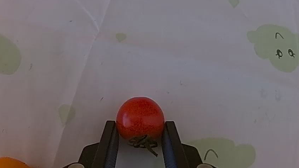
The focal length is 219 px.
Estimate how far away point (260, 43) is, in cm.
15.6
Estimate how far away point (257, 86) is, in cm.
14.3
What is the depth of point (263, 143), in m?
0.128
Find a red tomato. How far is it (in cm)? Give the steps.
Position in the image: (140, 116)
Endpoints: (134, 147), (145, 97)
Span in pixels = sqrt((145 - 134)^2 + (147 - 97)^2) = 51 px
True span: about 2.7 cm
Distance from the camera = focal length * true span / span in pixels = 219 * 2.7 / 51 = 11.6 cm
